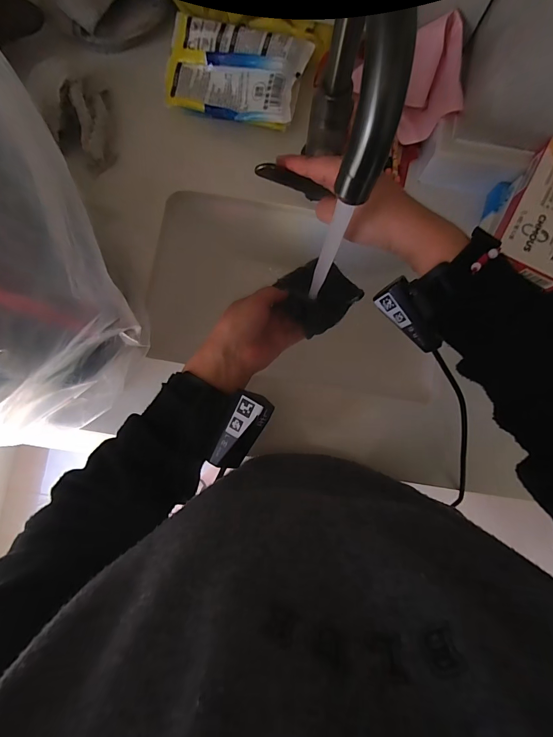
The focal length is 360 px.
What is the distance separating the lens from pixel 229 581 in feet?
0.575

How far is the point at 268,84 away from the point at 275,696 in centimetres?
49.8

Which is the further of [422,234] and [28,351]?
[422,234]

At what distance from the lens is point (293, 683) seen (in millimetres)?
139

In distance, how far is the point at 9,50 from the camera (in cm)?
37.5

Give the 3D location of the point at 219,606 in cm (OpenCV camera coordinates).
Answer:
(-2.6, 10.9, 16.2)

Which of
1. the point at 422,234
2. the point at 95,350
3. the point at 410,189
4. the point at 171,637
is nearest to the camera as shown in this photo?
the point at 171,637

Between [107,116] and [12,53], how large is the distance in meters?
0.099

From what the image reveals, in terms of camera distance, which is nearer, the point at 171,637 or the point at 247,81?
the point at 171,637

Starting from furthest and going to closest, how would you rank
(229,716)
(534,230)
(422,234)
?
1. (534,230)
2. (422,234)
3. (229,716)

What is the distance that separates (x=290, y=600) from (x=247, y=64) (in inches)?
19.51

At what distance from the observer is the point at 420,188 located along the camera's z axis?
42.8 cm

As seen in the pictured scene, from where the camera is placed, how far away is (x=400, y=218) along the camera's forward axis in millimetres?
268

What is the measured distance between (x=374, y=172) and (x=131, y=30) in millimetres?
420

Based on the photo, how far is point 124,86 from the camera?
16.49 inches

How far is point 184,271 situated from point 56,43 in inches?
10.89

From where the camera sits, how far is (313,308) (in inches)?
14.51

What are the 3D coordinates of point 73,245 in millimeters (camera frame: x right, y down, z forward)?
(-128, -77, 227)

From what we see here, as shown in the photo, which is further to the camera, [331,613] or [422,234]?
[422,234]

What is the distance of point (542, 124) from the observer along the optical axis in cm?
34.7

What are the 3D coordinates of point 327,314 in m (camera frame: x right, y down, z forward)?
(0.053, -0.056, 0.376)

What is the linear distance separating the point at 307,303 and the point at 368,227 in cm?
10.7

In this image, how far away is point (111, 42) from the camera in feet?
1.377
